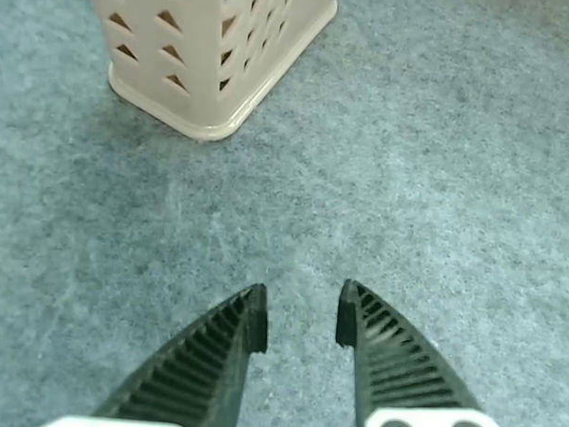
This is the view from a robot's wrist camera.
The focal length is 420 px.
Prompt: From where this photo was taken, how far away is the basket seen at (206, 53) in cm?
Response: About 16.4 centimeters from the camera.

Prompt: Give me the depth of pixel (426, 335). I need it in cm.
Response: Estimated at 18.0 centimeters.

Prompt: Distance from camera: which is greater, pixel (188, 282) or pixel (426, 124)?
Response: Pixel (426, 124) lies farther out.

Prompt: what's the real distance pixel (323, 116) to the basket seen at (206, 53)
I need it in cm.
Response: Around 8.1 centimeters, point to point.

